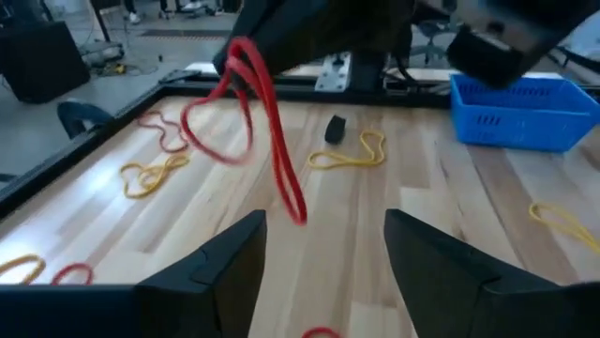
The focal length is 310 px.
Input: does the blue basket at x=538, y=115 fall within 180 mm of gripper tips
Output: No
